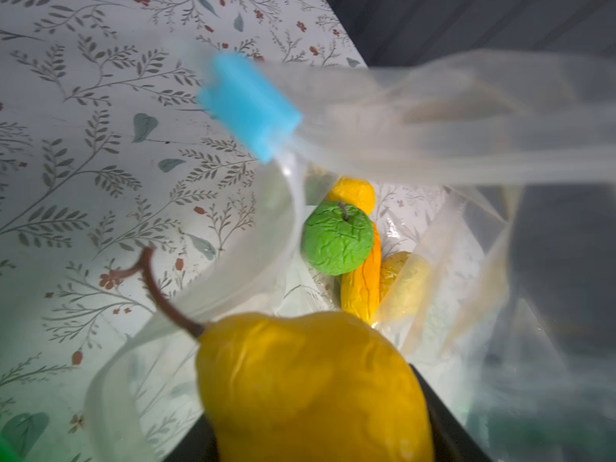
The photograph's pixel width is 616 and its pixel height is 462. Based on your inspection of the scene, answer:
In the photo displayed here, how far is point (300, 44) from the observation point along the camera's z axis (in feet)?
1.28

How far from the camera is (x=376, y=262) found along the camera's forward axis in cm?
28.0

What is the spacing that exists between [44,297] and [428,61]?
1.904 ft

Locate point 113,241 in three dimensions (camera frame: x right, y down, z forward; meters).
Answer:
(-0.154, 0.008, 0.216)

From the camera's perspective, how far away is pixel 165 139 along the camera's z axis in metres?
0.26

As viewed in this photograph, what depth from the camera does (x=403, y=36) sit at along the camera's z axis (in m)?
0.46

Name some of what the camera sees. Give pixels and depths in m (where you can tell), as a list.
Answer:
- yellow stemmed fruit (314,384)
- green ball (338,238): 0.229 m

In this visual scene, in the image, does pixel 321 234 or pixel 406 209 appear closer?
pixel 321 234

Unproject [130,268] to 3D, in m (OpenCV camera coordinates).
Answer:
(-0.141, 0.028, 0.216)

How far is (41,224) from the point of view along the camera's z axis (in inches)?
7.82

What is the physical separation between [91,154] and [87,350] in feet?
0.47

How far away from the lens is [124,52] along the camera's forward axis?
0.855 feet

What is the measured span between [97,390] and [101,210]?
0.12 meters

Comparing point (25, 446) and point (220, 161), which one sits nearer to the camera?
point (25, 446)

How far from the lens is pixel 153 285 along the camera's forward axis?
214 mm

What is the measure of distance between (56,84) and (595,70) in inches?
24.04

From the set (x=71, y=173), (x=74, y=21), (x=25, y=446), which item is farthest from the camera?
(x=74, y=21)

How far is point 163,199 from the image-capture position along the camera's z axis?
241 mm
